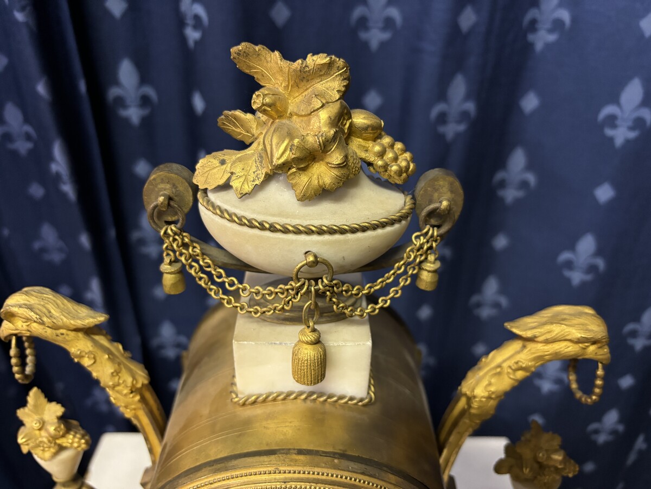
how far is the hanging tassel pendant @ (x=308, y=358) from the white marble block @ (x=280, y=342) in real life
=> about 1.9 cm
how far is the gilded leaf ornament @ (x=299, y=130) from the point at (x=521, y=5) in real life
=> about 18.2 cm
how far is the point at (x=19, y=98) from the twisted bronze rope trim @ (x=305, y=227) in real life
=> about 21.2 cm
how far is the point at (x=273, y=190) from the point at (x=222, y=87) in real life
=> about 13.7 cm
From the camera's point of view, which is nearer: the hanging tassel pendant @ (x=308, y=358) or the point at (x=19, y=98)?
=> the hanging tassel pendant @ (x=308, y=358)
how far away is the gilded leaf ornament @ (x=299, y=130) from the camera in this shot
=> about 23.2 cm
